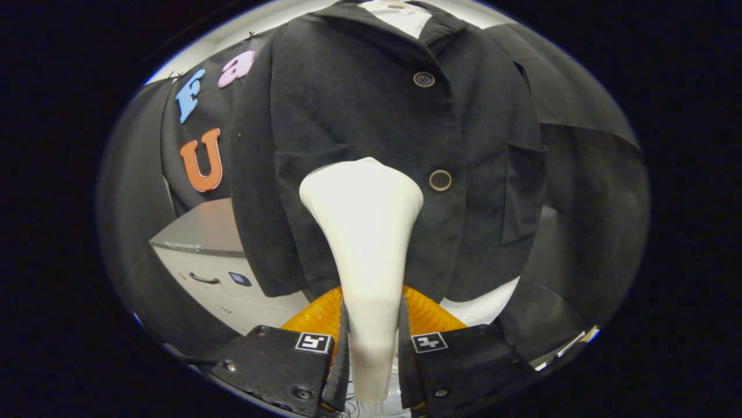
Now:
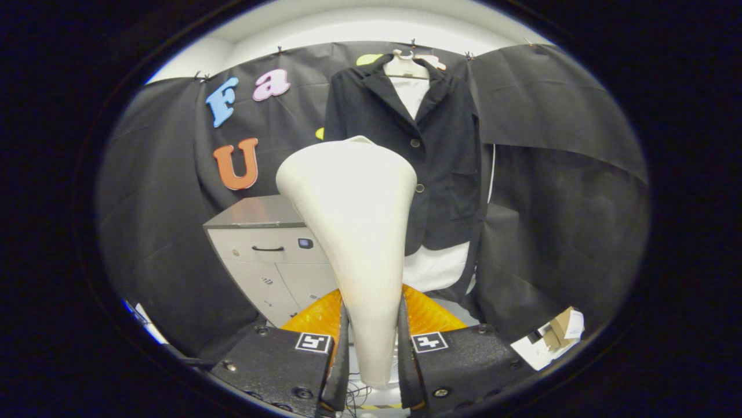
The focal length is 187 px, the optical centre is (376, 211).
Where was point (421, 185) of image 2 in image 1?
[446, 174]
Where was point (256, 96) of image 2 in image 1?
[221, 82]
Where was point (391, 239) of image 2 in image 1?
moved
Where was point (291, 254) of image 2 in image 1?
[231, 288]
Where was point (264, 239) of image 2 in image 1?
[197, 267]
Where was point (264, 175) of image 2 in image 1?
[228, 172]
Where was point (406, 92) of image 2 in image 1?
[395, 19]
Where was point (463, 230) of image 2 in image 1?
[520, 257]
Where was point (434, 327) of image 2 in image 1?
on the gripper
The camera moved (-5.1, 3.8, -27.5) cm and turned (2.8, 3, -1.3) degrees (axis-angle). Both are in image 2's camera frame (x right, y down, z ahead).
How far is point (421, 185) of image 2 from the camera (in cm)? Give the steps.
In image 1: (446, 174)
Lens distortion: too large to triangulate
Depth: about 44.6 cm
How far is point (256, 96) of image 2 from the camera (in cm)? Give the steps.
In image 1: (221, 82)
Lens distortion: too large to triangulate
Depth: about 61.7 cm
